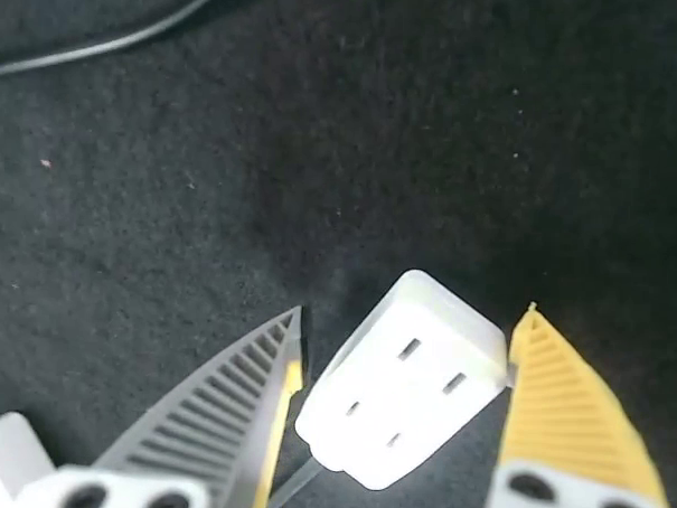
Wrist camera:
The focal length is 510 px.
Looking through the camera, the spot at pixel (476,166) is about 11.8 cm away.
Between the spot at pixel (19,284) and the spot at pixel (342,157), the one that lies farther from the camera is the spot at pixel (19,284).
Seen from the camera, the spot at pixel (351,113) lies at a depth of 11.9 cm.
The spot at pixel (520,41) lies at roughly 11.0 cm from the camera.
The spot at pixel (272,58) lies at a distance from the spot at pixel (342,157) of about 2.8 cm.
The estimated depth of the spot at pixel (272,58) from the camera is 11.9 cm.
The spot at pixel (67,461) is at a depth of 16.3 cm.
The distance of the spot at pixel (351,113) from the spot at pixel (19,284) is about 10.8 cm.
